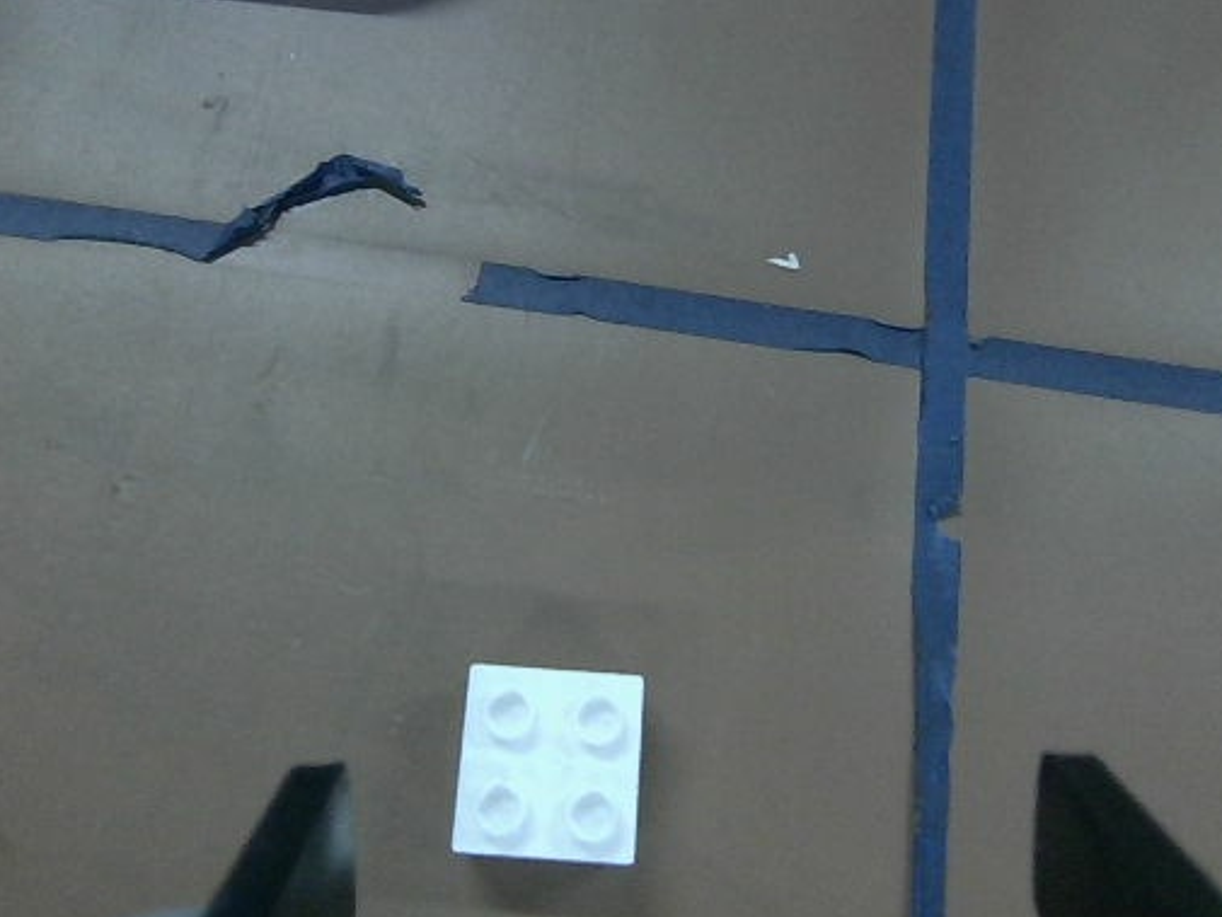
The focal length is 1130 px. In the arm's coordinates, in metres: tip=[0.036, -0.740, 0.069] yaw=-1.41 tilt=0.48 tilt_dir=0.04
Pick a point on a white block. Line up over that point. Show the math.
White block: at (555, 734)
Going straight down, the gripper lands at: (651, 795)
Error right in the picture ≈ -0.018 m
Error up in the picture ≈ 0.010 m
Picture right, in the arm's axes = (cos(yaw), sin(yaw)) = (cos(-1.41), sin(-1.41)) = (0.160, -0.987)
Picture up, in the arm's axes = (-sin(yaw), cos(yaw)) = (0.987, 0.160)
Move = error right · picture right + error up · picture up = -0.018 · (0.160, -0.987) + 0.010 · (0.987, 0.160) = (0.007, 0.019) m
Target = tip + move = (0.036, -0.740) + (0.007, 0.019) = (0.043, -0.721) m
Distance to move = √(0.007² + 0.019²) = 0.02025 m
Lined up before moving (within 0.02 m)? 0.02025 ≥ 0.02, so no
